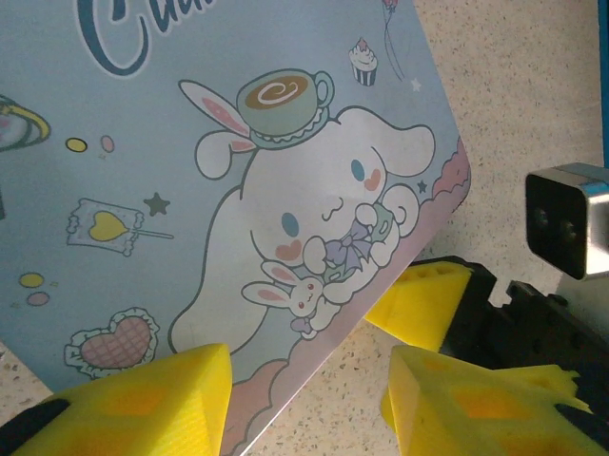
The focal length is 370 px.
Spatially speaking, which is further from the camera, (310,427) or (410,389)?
(310,427)

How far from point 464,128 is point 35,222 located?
1.007 ft

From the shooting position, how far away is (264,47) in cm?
10.8

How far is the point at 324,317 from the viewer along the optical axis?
12.2 cm

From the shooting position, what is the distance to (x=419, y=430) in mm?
71

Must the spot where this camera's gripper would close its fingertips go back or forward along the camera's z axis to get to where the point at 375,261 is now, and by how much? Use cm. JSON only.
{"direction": "forward", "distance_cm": 4.2}

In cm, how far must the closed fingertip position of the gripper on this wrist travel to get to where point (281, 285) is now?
2.7

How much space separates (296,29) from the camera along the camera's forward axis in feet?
0.374

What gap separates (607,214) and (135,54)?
0.547 feet

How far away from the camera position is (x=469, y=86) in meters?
0.310

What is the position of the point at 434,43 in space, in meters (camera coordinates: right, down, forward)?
(0.100, -0.142, 0.283)

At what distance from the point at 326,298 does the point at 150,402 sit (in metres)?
0.068

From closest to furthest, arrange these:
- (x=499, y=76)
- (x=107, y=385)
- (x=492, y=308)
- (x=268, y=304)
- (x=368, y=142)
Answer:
(x=107, y=385), (x=268, y=304), (x=368, y=142), (x=492, y=308), (x=499, y=76)

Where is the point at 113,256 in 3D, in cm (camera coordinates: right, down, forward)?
(-4.5, 0.7, 8.6)

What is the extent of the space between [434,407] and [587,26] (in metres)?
0.601

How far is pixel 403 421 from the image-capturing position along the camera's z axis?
81mm

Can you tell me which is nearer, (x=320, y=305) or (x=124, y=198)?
(x=124, y=198)

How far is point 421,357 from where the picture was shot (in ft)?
0.263

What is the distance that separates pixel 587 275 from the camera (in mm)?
147

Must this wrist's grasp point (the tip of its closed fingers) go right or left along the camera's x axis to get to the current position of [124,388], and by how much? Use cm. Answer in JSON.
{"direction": "left", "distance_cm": 3.5}

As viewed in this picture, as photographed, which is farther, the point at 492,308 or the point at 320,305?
the point at 492,308

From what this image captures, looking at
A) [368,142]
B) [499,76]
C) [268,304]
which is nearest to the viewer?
[268,304]

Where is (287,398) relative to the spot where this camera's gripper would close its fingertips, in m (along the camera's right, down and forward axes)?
(-0.006, 0.018, 0.019)

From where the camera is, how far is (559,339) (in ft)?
0.517

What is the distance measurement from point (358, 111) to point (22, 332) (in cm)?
11.4

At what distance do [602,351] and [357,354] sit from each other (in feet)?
0.418

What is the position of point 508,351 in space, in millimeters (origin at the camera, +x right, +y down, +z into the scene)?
(104, 63, 188)
